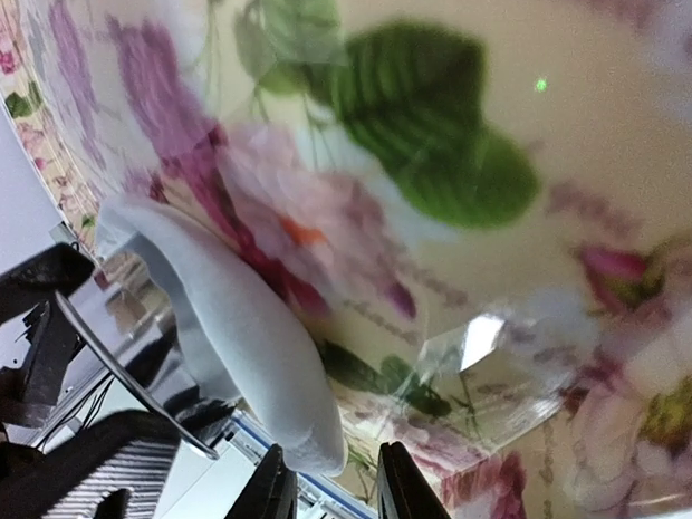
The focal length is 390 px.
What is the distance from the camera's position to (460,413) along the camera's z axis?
0.211ft

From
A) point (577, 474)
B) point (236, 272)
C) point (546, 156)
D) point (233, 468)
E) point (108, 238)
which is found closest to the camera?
point (546, 156)

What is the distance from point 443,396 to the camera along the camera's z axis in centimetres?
6.4

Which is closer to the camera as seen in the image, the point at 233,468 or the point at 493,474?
the point at 493,474

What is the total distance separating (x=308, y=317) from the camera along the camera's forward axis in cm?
7.6

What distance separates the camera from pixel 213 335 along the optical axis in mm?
66

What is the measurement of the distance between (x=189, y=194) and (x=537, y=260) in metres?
0.067

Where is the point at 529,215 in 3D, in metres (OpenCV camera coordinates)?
(0.017, -0.004, 0.032)

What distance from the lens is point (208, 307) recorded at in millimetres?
66

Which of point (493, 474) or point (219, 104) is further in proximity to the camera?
point (493, 474)

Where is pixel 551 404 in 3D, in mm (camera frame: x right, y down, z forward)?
(29, 20, 46)

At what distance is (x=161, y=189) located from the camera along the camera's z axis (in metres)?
0.084

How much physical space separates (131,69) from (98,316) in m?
0.060

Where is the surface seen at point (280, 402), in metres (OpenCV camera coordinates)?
(-0.012, 0.026, 0.065)

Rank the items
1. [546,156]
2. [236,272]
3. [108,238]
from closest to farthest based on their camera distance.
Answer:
[546,156]
[236,272]
[108,238]

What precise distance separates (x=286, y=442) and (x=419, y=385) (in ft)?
0.090

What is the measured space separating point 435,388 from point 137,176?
0.292 feet

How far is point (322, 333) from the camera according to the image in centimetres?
7.7

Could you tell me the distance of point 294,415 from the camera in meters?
0.066

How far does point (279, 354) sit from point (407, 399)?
2.8cm

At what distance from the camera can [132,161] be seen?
0.087 metres

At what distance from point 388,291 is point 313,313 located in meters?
0.024

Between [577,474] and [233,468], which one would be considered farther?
[233,468]
